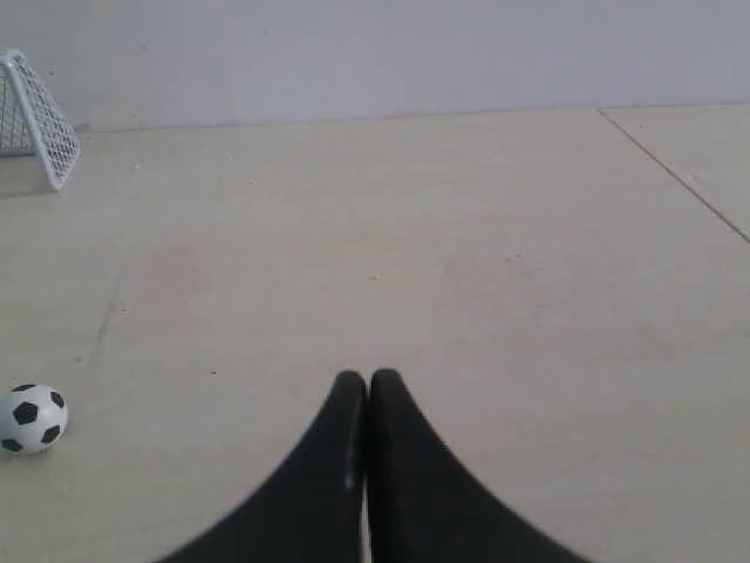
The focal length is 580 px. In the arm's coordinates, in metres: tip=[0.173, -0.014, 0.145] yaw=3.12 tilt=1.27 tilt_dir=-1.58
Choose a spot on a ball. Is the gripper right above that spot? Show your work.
Ball: at (32, 419)
Spot straight below the gripper: below the picture
Offset right in the picture ~ -0.176 m
Offset up in the picture ~ 0.111 m
Picture right, in the arm's axes = (cos(yaw), sin(yaw)) = (cos(3.12), sin(3.12)) = (-1.000, 0.022)
Picture up, in the arm's axes = (-sin(yaw), cos(yaw)) = (-0.022, -1.000)
Move = offset right * picture right + offset up * picture up = -0.176 * (-1.000, 0.022) + 0.111 * (-0.022, -1.000) = (0.174, -0.115) m
New position = tip + move = (0.173, -0.014) + (0.174, -0.115) = (0.347, -0.129) m
Distance to move = sqrt(0.174**2 + (-0.115)**2) = 0.209 m
Lined up (within 0.02 m)? 0.209 >= 0.02, so no
